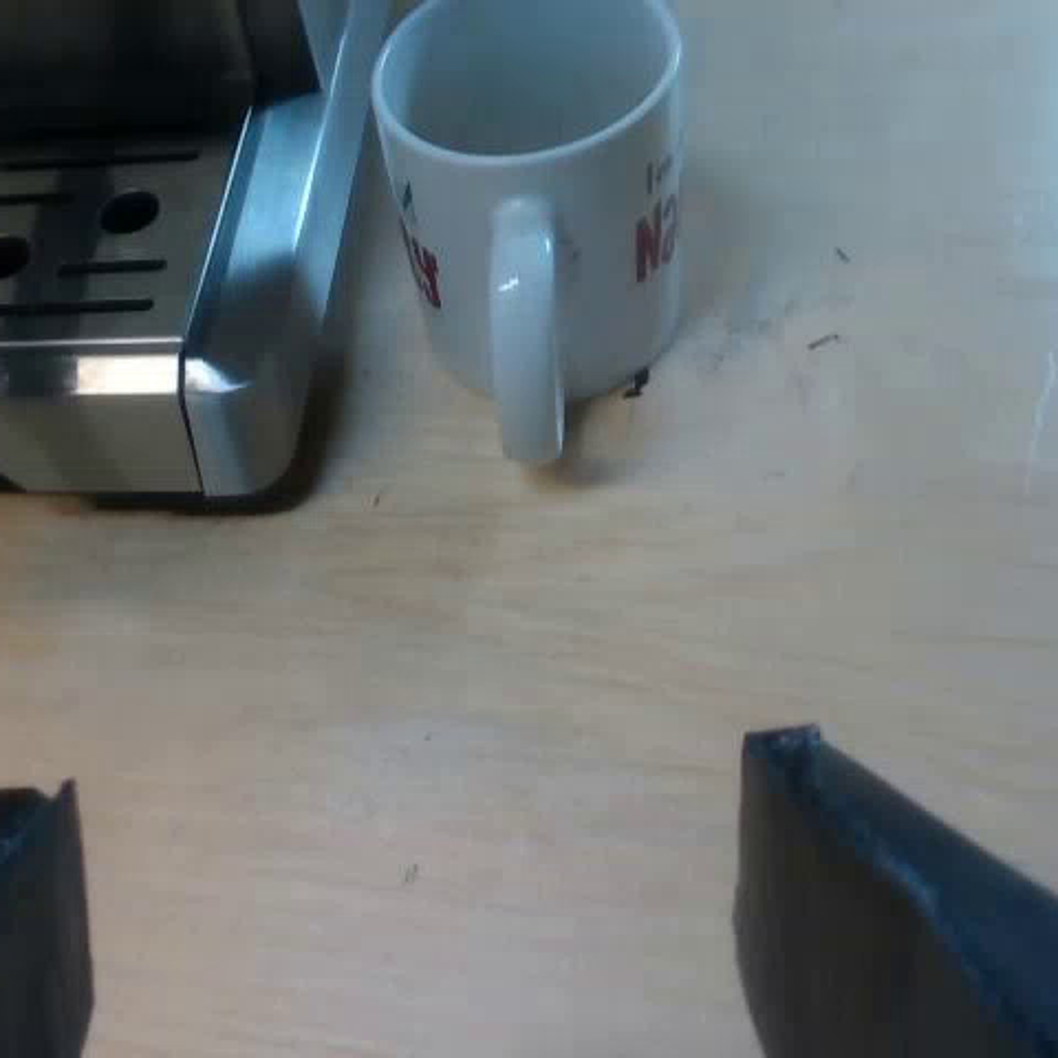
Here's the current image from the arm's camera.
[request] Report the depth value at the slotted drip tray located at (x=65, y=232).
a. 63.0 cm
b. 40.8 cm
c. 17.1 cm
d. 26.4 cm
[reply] b. 40.8 cm
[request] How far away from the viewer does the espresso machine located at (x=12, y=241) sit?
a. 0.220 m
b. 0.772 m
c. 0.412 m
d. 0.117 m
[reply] c. 0.412 m
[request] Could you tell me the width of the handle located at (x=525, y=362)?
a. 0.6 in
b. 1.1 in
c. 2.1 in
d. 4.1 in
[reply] a. 0.6 in
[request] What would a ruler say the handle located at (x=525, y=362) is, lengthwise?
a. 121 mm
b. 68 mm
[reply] b. 68 mm
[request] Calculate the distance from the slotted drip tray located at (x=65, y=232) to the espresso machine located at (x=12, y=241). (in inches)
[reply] 0.7 in.
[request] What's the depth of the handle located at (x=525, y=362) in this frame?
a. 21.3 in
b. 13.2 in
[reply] b. 13.2 in
